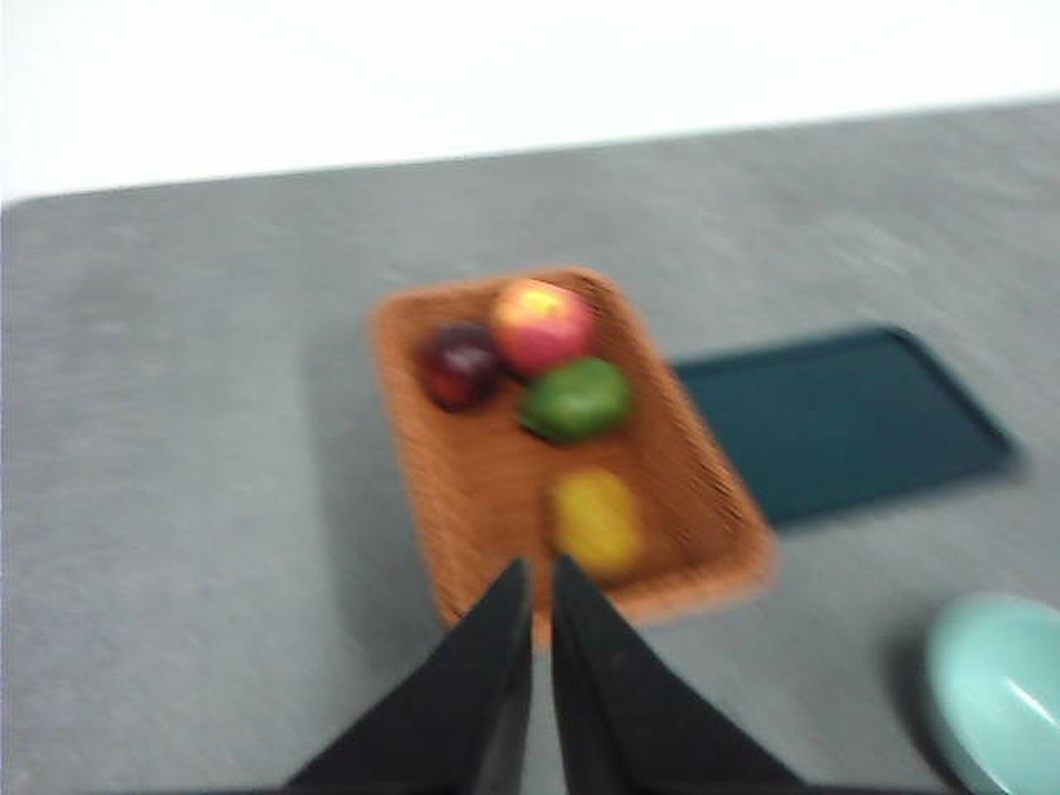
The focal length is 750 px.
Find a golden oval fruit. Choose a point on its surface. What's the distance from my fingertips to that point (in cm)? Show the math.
Where the fingertips would meet: pixel (548, 579), depth ≈ 12.3 cm
Golden oval fruit: pixel (597, 519), depth ≈ 44.9 cm
Forward = object depth - fingertip depth = 44.9 - 12.3 = 32.6 cm
Right of the fingertips ≈ 3.1 cm
Down from the fingertips ≈ 4.3 cm
Distance = √(forward² + right² + down²) = √(32.6² + 3.1² + 4.3²) = 33.0 cm
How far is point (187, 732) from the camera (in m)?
0.407
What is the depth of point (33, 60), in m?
0.646
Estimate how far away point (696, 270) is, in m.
0.721
